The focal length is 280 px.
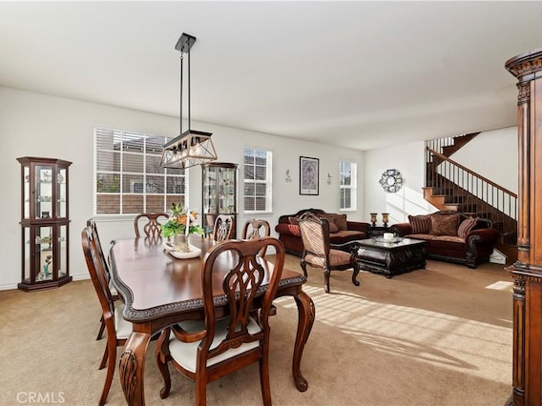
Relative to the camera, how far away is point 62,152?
154 inches

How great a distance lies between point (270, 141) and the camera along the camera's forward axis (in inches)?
247

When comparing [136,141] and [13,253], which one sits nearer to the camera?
[13,253]

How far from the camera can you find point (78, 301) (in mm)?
3186

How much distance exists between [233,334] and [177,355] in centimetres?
33

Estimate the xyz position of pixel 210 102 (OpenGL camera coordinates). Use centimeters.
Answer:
(-92, 152, -413)

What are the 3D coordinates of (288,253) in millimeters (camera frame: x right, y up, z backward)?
(380, -1123, -6100)

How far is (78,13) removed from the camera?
7.01ft

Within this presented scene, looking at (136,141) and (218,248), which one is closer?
(218,248)

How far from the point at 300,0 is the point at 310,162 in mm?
5056

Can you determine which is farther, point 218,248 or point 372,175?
point 372,175

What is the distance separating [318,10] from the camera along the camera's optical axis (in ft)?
7.13

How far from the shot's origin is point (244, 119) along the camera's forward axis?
507 centimetres

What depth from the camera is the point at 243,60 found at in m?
2.90

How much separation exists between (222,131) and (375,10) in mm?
3768

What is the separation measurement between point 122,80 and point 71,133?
1386mm

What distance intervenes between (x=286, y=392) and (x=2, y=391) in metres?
1.82

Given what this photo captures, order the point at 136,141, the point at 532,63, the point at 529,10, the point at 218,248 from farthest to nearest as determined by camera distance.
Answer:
the point at 136,141 > the point at 529,10 > the point at 532,63 > the point at 218,248

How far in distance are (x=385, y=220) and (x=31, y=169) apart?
6.82 m

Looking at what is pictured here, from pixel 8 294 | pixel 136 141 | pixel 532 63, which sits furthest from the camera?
pixel 136 141

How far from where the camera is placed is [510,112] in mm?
4807

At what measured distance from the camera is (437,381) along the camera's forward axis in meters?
1.91

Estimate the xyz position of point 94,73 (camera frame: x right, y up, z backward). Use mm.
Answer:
(-2049, 1503, -3139)
